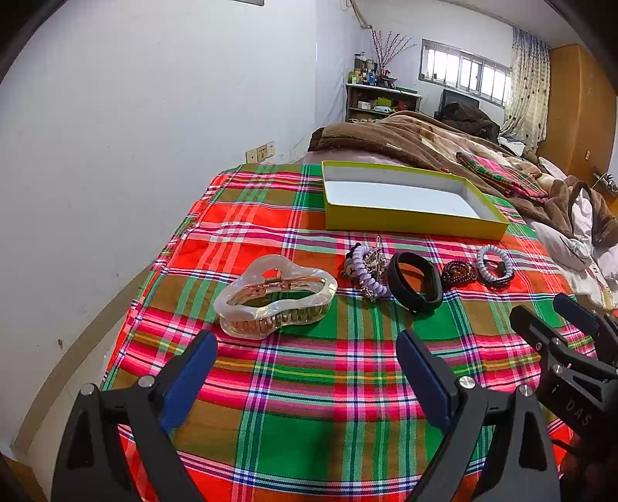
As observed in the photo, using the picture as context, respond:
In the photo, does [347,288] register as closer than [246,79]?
Yes

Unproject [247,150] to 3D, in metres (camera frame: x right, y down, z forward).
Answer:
(-0.298, -0.603, 1.109)

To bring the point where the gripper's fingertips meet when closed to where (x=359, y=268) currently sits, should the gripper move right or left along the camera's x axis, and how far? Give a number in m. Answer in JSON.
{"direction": "right", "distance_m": 0.045}

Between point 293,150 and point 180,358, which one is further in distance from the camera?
point 293,150

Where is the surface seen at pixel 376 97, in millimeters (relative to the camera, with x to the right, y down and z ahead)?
(716, -1693, 1874)

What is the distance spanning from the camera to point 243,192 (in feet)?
1.117

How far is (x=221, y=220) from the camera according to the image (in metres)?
0.281

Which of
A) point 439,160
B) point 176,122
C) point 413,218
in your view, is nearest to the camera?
point 413,218

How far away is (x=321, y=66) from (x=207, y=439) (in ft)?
6.670

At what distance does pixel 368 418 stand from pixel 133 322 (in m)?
0.209

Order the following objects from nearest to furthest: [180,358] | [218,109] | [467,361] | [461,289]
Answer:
[180,358], [467,361], [461,289], [218,109]

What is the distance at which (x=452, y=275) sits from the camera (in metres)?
0.212

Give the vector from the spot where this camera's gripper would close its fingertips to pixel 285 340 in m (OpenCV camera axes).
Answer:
(-0.015, 0.021, 0.043)

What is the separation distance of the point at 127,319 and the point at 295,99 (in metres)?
1.571

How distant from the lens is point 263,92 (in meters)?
1.001

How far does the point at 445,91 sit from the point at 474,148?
158.0 centimetres

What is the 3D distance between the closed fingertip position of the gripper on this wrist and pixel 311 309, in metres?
0.038

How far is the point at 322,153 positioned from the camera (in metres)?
0.560

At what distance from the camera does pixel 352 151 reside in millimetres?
527

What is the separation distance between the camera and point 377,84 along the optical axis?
5.726ft

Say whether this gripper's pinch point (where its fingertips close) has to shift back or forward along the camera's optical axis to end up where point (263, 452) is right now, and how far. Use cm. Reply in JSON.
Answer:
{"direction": "back", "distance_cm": 2.1}

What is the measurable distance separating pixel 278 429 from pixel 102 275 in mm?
871

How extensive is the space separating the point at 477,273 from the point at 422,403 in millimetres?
218

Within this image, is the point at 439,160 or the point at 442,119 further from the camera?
the point at 442,119

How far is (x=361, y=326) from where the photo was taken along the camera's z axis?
18.1cm

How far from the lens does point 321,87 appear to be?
145.7cm

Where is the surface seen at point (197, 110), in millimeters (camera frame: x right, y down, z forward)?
(-434, -626, 733)
